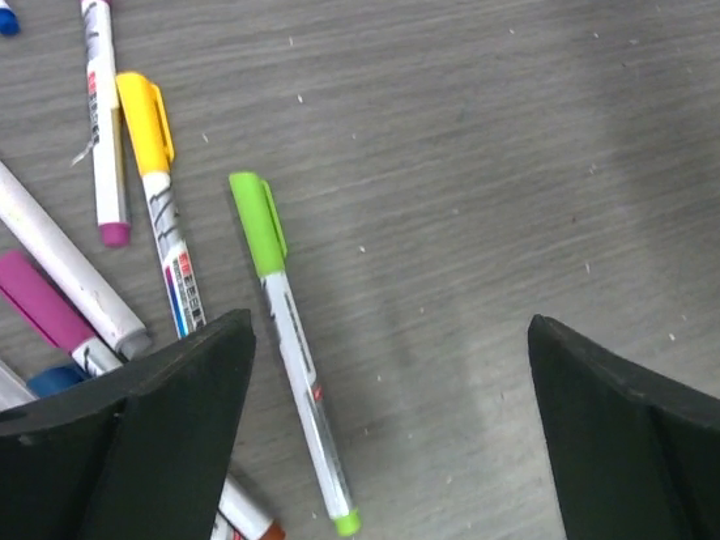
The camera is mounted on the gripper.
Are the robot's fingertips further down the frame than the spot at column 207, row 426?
No.
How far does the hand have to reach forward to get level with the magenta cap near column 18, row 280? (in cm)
I'd say 2.7 centimeters.
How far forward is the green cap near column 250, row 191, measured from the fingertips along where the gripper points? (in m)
0.066 meters.
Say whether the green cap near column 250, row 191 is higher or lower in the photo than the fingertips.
In the photo, the green cap near column 250, row 191 appears higher than the fingertips.
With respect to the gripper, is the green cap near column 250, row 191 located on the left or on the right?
Left.
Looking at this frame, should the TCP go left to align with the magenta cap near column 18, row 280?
Yes
